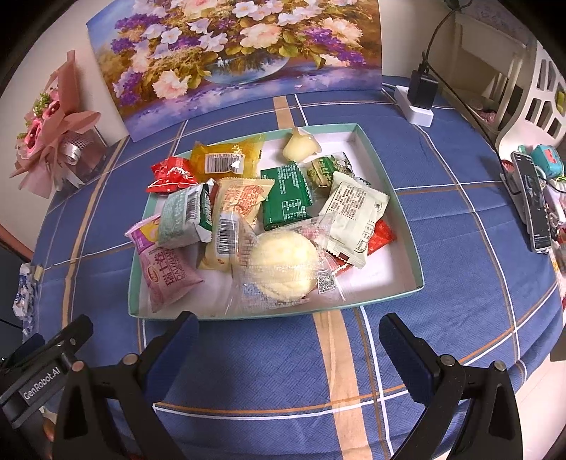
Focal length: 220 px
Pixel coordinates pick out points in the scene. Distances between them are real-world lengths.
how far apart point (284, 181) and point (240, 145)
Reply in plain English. ~0.075 metres
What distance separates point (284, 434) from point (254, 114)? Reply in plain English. I get 0.466 metres.
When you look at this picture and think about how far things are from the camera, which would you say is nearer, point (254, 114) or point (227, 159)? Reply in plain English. Point (227, 159) is in front.
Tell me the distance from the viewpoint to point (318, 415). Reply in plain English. Its depth is about 0.150 metres.
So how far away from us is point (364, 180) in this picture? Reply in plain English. Point (364, 180) sits about 0.228 metres away.
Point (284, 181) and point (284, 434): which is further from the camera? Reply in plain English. Point (284, 181), it's more distant.
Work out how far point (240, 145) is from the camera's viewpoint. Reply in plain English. Its depth is about 0.235 metres.
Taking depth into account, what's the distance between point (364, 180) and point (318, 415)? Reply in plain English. My estimate is 0.246 metres.
